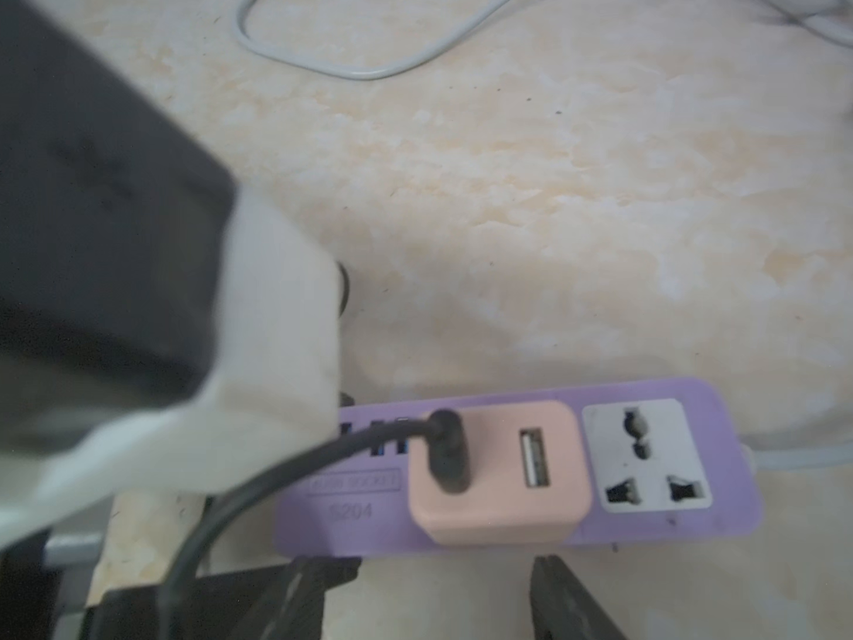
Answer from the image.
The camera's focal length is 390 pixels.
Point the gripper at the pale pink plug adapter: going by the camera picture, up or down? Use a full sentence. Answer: From the wrist cam's viewpoint, getting the tool on the pale pink plug adapter means going up.
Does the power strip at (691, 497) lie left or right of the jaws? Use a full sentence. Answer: To line up with the power strip at (691, 497), the gripper must shift right.
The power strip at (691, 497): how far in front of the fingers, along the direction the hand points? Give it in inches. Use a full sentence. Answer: The approach depth from the fingertips to the power strip at (691, 497) is about 0.7 inches.
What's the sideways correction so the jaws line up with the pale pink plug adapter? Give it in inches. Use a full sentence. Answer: The left-right offset of the pale pink plug adapter with respect to the end effector is 0.8 inches to the right.
